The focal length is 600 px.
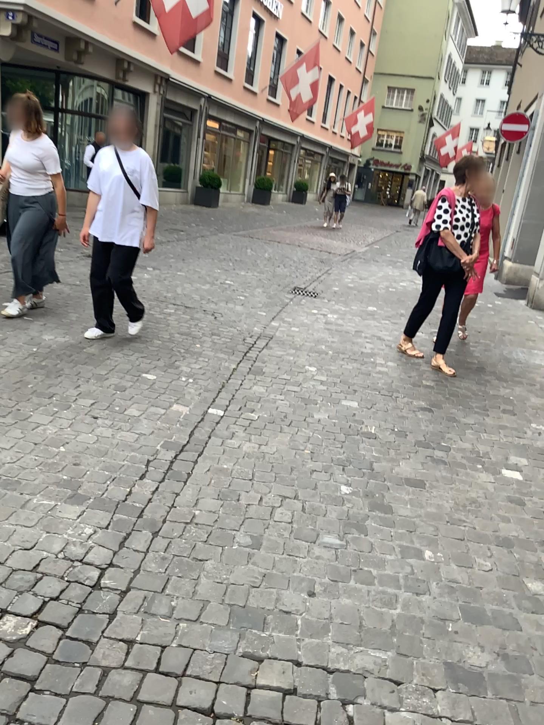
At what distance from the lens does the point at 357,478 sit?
289 cm

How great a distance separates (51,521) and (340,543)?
109 centimetres

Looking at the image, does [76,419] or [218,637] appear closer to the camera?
[218,637]

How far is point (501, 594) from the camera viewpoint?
2.13 meters

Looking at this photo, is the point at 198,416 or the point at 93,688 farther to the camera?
the point at 198,416

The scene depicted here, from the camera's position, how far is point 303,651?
1.76 meters

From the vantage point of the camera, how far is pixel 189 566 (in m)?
2.09

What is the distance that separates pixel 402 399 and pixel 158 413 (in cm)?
171

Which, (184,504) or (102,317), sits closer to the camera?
(184,504)

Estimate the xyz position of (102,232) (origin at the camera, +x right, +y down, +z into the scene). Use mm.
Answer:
(-1194, -864, 4246)

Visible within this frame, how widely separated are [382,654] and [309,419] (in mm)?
1870

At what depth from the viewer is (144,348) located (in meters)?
4.45

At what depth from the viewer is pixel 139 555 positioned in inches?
83.3

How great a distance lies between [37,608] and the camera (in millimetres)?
1803

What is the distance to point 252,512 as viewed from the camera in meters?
2.49

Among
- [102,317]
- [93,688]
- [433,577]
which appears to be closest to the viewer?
[93,688]

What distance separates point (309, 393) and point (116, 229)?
1.78 meters

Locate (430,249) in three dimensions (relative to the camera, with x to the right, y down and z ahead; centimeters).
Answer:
(131, -86, 491)

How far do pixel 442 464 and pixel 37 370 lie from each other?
7.97ft

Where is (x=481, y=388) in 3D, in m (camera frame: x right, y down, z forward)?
(1.63, 0.26, 4.65)

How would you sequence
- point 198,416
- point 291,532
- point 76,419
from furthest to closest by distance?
1. point 198,416
2. point 76,419
3. point 291,532

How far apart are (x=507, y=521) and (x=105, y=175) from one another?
3330mm

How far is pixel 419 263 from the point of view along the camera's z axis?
4980 millimetres
